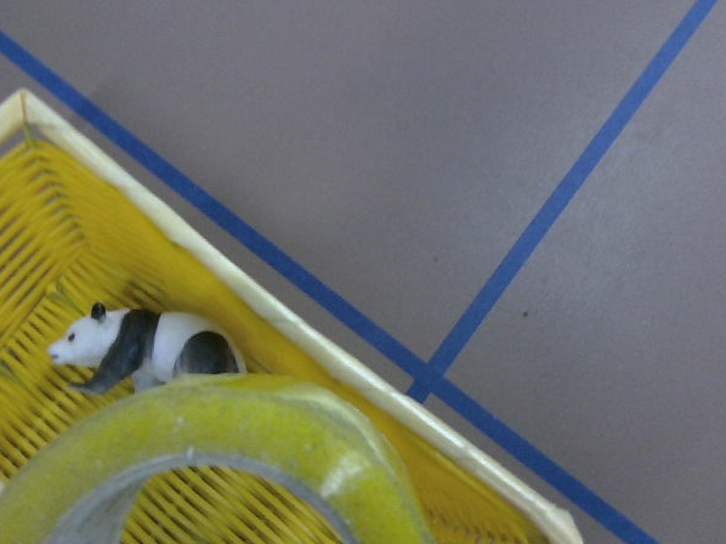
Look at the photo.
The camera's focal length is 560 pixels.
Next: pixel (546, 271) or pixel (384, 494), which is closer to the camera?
pixel (384, 494)
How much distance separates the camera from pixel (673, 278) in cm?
29.2cm
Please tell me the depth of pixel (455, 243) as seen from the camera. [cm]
29.0cm
